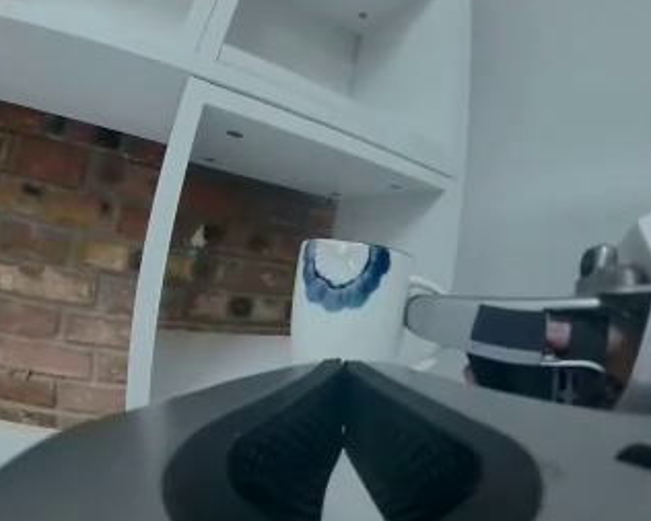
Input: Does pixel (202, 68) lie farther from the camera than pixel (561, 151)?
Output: no
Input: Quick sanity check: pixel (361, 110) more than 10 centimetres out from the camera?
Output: yes
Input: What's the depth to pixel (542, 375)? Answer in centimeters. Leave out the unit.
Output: 15.6
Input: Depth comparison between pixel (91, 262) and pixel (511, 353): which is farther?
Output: pixel (91, 262)
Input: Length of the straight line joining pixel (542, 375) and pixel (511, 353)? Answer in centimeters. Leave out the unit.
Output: 4.3
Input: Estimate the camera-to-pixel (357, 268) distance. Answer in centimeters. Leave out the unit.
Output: 17.6
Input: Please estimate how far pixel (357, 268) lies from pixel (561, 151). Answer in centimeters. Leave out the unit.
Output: 60.8
